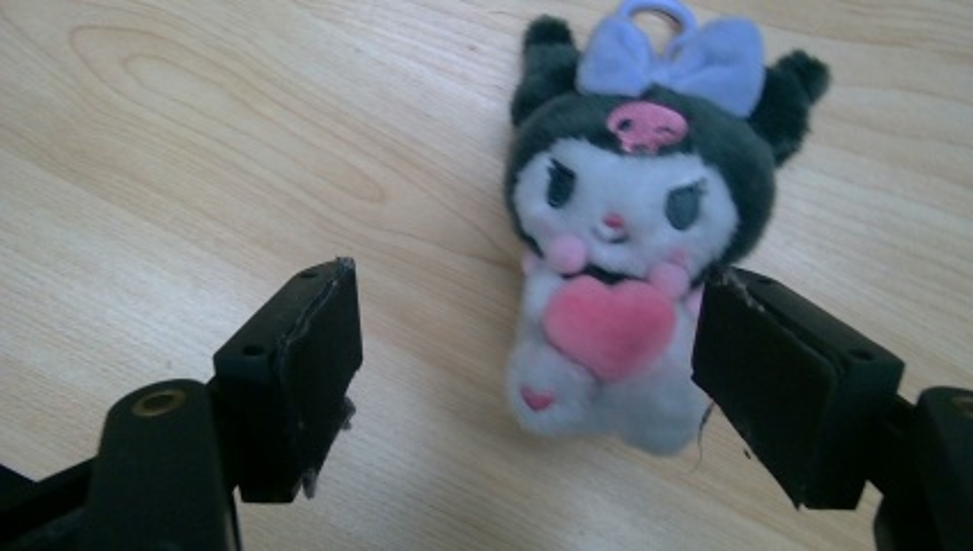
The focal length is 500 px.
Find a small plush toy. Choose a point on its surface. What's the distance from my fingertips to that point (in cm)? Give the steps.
Where the fingertips would meet: at (524, 313), depth ≈ 11.2 cm
Small plush toy: at (659, 132), depth ≈ 12.5 cm
Ahead = object depth − fingertip depth = 12.5 − 11.2 = 1.3 cm
Right of the fingertips ≈ 3.5 cm
Down from the fingertips ≈ -4.5 cm
Total distance = √(ahead² + right² + down²) = √(1.3² + 3.5² + (-4.5)²) = 5.8 cm
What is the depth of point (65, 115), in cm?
17.2
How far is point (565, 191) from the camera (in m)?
0.128
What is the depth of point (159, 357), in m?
0.166
